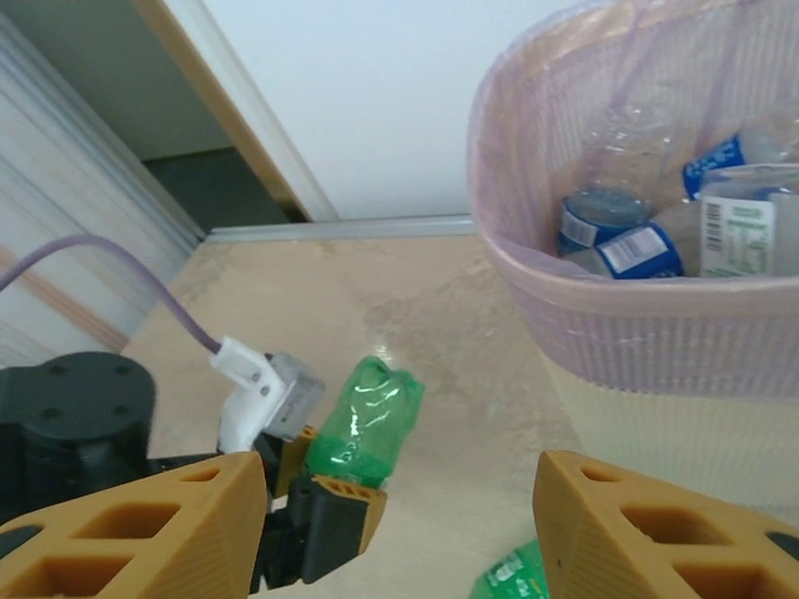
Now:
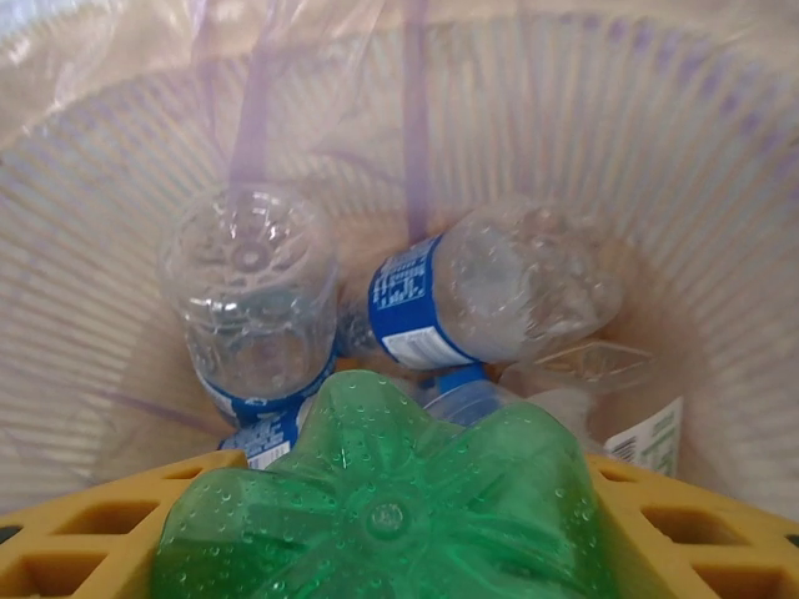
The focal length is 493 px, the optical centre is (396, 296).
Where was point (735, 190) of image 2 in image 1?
out of view
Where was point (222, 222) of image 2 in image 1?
[612, 117]
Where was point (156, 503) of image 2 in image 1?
on the gripper
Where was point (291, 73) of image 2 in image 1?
[672, 33]
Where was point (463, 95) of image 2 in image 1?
[759, 36]
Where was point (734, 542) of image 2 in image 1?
on the gripper
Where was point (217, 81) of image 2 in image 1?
[632, 41]
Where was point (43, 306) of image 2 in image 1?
[523, 152]
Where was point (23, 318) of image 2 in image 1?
[520, 153]
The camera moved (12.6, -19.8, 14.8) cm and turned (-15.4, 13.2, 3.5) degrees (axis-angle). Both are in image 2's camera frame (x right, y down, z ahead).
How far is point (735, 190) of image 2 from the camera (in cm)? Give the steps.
Match in image 1: out of view, so can't triangulate
Depth ≈ 12.4 cm
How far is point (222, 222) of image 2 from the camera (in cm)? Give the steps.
Match in image 1: (612, 117)
Lens distortion: small
With the camera's turn undone = (612, 117) rotated by (15.4, -13.2, -3.5) degrees = (492, -44)
Shift in x = 492 - 222 = 270 px
Pixels from centre = 492 - 396 = 96 px
Depth = (focal length · move right - pixels from centre · move ahead) / shift = (493 · 12.6 - 96 · 14.8) / 270 = (6211.8 - 1420.8) / 270 = 4791 / 270 = 17.7 cm
